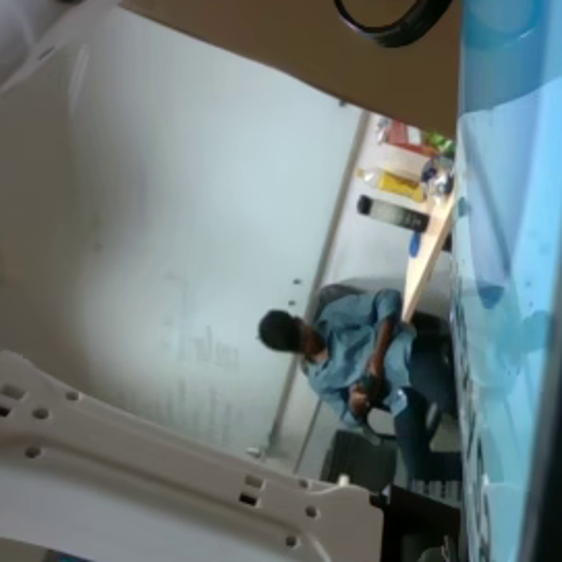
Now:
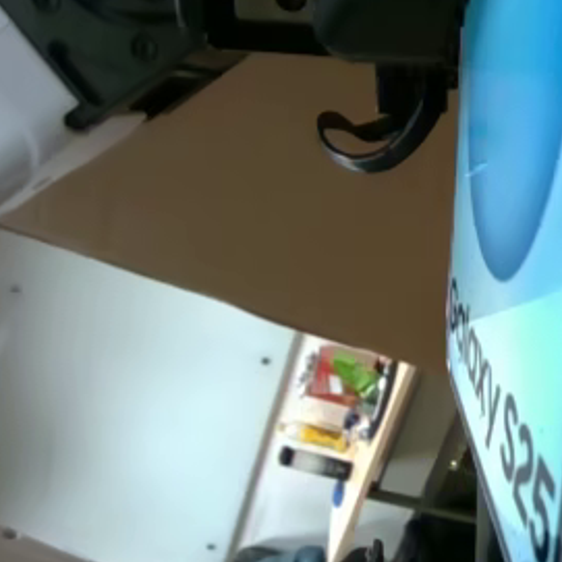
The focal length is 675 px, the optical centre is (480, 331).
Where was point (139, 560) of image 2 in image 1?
[234, 292]
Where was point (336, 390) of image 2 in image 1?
[415, 141]
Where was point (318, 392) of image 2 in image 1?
[396, 141]
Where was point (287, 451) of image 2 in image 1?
[365, 200]
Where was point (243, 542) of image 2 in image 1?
[326, 280]
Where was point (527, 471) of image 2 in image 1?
moved
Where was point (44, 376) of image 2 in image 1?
[127, 111]
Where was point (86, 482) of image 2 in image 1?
[179, 217]
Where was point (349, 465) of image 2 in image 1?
[426, 218]
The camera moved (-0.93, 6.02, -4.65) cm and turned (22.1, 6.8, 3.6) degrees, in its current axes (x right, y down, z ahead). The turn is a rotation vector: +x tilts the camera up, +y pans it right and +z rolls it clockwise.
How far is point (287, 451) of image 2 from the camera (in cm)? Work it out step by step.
Same point in image 1: (365, 200)
Lens distortion: small
Without the rotation = (365, 200) rotated by (-22.1, -6.8, -3.6) degrees = (279, 474)
Parallax in y = 474 - 451 = 23 px
Pixels from centre = 474 - 331 = 143 px
Depth = (focal length · move down - pixels from centre · move ahead) / parallax = (675 · 6.02 - 143 · (-4.65)) / 23 = (4063.5 - (-664.95)) / 23 = 4728.45 / 23 = 205.6 cm
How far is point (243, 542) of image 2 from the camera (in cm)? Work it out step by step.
Same point in image 1: (326, 280)
Lens distortion: small
Without the rotation = (326, 280) rotated by (-22.1, -6.8, -3.6) degrees = (233, 564)
Parallax in y = 564 - 542 = 22 px
Pixels from centre = 564 - 331 = 233 px
Depth = (focal length · move down - pixels from centre · move ahead) / parallax = (675 · 6.02 - 233 · (-4.65)) / 22 = (4063.5 - (-1083.45)) / 22 = 5146.95 / 22 = 234.0 cm
